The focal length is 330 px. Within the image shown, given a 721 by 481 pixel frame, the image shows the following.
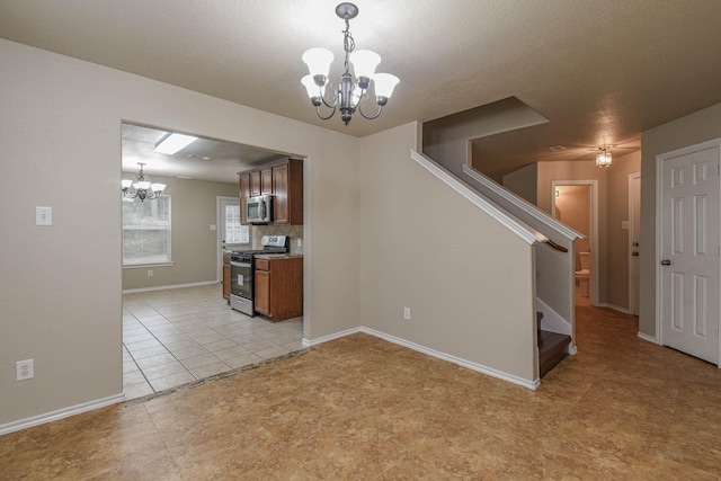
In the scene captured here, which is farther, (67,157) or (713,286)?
(713,286)

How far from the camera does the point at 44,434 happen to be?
2.04 metres

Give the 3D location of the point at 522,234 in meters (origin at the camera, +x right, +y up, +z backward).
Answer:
(1.32, 0.05, -2.71)

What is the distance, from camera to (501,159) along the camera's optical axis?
206 inches

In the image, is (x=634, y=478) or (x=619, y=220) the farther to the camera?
(x=619, y=220)

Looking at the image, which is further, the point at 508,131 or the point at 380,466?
the point at 508,131

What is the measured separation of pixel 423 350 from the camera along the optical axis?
3424mm

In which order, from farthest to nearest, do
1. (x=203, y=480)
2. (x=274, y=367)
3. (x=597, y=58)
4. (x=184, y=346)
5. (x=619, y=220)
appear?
1. (x=619, y=220)
2. (x=184, y=346)
3. (x=274, y=367)
4. (x=597, y=58)
5. (x=203, y=480)

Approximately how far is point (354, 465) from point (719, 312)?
359cm

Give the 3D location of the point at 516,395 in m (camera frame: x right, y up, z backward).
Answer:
(1.18, -1.17, -2.51)

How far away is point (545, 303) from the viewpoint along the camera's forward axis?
360cm

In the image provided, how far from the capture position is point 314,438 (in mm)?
2010

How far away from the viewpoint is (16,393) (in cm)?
207

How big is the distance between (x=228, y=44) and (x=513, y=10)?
1.64 meters

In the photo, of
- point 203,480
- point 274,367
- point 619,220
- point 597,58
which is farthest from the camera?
point 619,220

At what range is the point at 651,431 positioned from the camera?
2.07 metres

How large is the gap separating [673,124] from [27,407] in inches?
236

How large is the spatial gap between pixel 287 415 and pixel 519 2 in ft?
9.11

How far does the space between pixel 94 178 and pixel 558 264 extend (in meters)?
4.14

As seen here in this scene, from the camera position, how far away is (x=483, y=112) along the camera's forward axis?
3844 mm

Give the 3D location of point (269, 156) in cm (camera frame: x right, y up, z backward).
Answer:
(-138, 129, -508)

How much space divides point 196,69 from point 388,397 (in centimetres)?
276

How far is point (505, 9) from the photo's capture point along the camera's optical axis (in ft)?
5.67
